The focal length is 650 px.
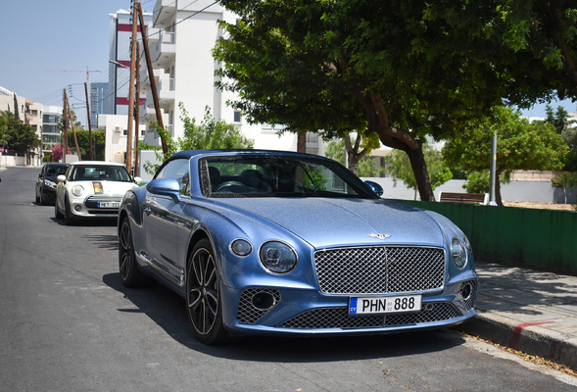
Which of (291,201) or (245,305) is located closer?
(245,305)

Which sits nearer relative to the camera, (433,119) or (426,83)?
(426,83)

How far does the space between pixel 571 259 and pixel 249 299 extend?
5845 mm

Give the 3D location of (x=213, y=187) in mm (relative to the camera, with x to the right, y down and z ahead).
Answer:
(-675, -74, 5801)

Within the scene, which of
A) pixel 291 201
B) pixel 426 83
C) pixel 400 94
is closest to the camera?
pixel 291 201

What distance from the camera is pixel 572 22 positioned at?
6.85 m

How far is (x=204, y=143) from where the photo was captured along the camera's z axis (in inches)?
767

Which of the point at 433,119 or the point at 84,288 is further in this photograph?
the point at 433,119

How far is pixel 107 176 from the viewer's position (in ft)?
52.9

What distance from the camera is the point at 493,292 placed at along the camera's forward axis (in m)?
6.98

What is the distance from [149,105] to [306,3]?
4705 cm

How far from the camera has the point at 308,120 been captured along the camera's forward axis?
14660 mm

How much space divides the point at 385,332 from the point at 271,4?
881 cm

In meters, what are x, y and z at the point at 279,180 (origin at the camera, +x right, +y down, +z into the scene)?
(-0.08, -0.14, 5.97)

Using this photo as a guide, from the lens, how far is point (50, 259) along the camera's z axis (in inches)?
383

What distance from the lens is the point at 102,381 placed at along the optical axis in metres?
4.06

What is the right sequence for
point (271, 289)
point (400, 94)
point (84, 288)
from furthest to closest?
1. point (400, 94)
2. point (84, 288)
3. point (271, 289)

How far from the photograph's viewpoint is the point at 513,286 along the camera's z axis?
294 inches

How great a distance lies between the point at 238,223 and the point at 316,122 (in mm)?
9815

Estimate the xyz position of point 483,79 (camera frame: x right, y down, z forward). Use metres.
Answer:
(2.84, -1.69, 9.44)

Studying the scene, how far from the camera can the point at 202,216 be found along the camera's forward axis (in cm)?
519

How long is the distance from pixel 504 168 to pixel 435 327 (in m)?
36.2

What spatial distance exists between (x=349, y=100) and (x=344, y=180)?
807 cm
